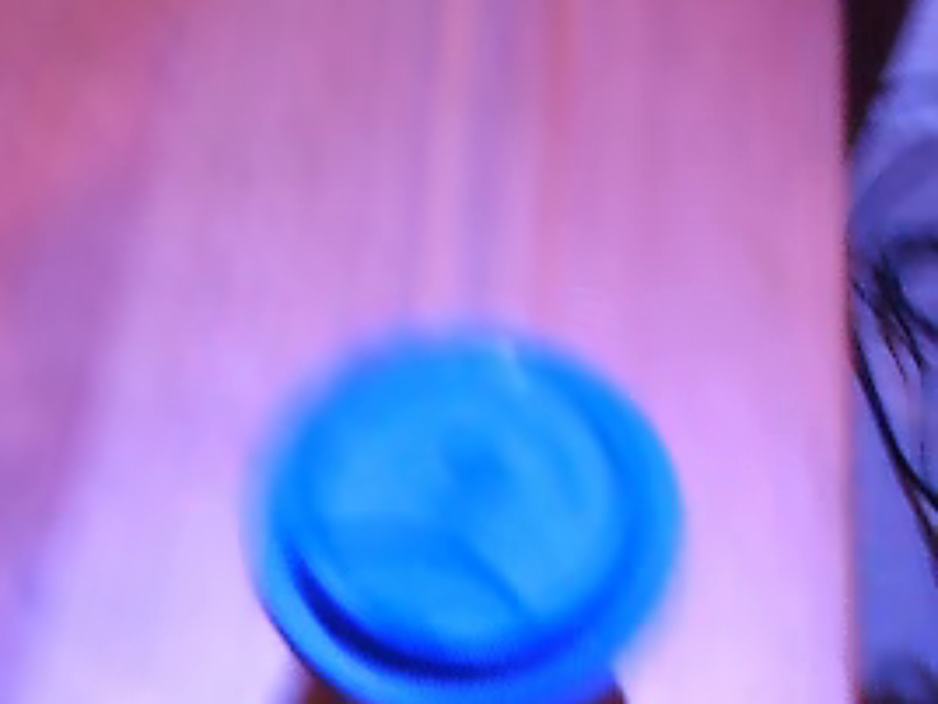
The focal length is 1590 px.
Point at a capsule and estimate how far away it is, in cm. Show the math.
Position in the image: (463, 537)
Edge pixels: (283, 427), (639, 629)
Size in the image = sqrt((639 - 283)^2 + (629 - 427)^2) = 409 px
Real size ≈ 3.4 cm
Depth = focal length * real size / size in the image = 1590 * 3.4 / 409 = 13.2 cm
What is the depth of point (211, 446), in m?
0.18
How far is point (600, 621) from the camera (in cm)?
12.6
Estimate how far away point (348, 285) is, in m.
0.19
